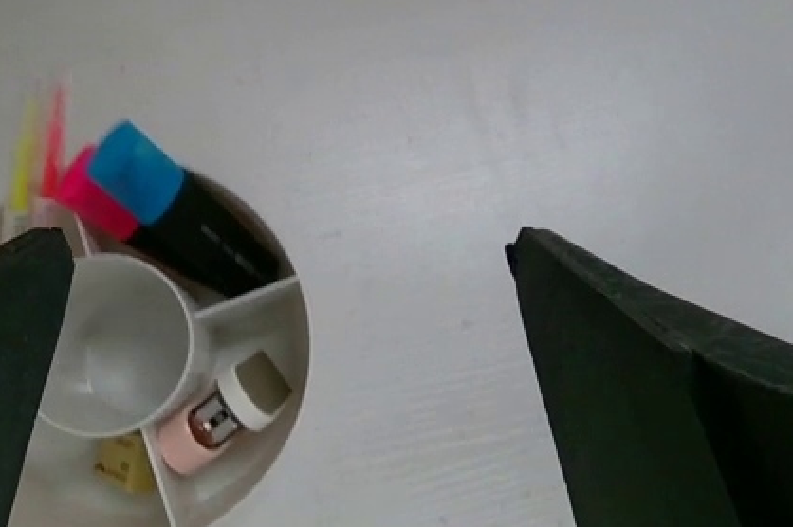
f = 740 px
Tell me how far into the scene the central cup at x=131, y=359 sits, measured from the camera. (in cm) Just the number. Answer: 27.9
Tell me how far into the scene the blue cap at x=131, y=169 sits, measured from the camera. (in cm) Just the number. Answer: 27.2
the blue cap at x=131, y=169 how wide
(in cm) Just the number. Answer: 2.4
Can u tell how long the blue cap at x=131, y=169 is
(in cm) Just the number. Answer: 3.5
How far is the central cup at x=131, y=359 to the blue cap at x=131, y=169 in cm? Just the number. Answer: 7.2
